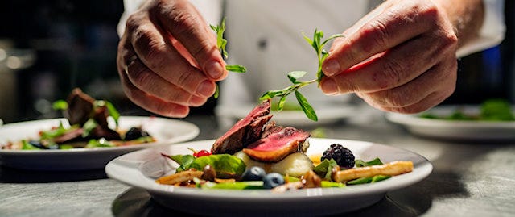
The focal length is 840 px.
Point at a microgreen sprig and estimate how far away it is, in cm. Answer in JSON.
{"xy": [302, 73], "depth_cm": 68.3}
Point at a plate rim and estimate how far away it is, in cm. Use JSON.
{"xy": [266, 194], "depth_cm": 57.3}
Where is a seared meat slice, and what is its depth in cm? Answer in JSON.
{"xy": [277, 143], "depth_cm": 70.3}
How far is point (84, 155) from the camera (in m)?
0.77
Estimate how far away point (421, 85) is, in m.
0.75
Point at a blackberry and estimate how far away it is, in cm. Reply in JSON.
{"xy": [339, 156], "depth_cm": 71.1}
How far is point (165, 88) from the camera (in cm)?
77.3
